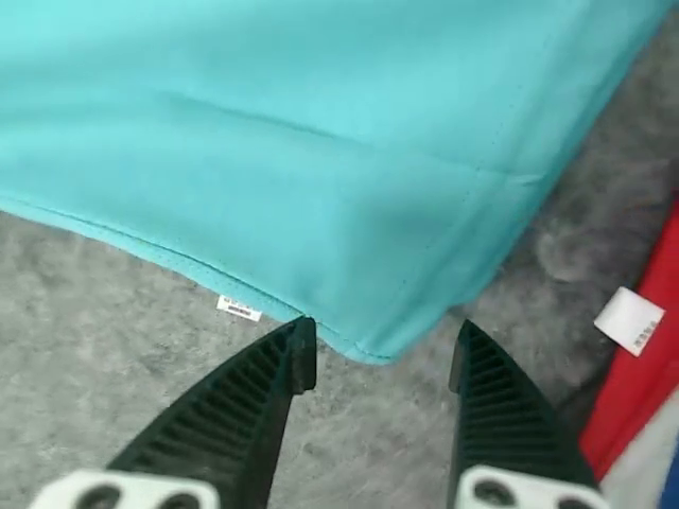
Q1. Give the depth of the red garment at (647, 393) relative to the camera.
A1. Looking through the camera, the red garment at (647, 393) is about 5.2 in away.

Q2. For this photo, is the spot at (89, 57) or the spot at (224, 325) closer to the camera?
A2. In the comparison between the spot at (89, 57) and the spot at (224, 325), the closer to the camera is the spot at (89, 57).

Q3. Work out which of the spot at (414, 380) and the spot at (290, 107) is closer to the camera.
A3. Checking the spot at (414, 380) against the spot at (290, 107), the one with less depth is the spot at (290, 107).

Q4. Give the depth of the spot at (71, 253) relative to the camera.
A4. The camera is separated from the spot at (71, 253) by 5.8 in.

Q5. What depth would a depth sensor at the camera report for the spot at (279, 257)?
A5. The spot at (279, 257) lies at roughly 5.2 in from the camera.

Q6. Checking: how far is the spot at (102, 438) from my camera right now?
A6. The spot at (102, 438) appears at a camera distance of 7.0 in.

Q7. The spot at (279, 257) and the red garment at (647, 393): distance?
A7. The distance of the spot at (279, 257) from the red garment at (647, 393) is about 4.3 in.

